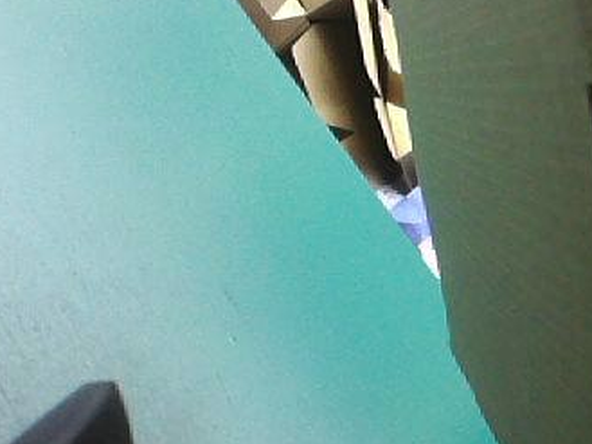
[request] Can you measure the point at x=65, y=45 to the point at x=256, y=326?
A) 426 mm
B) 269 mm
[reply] B
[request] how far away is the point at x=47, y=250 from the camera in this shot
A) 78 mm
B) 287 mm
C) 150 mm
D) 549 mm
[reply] D
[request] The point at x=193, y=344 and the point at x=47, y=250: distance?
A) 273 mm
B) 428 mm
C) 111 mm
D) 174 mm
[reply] C
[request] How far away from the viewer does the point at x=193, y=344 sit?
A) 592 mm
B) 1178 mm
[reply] A
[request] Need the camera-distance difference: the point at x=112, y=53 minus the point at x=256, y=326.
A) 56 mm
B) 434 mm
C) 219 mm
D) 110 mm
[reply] D
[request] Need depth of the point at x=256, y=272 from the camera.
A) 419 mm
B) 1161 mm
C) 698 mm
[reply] C
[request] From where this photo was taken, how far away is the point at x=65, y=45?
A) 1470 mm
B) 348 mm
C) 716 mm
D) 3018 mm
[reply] C
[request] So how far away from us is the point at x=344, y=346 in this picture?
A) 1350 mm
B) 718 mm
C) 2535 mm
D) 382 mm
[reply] B
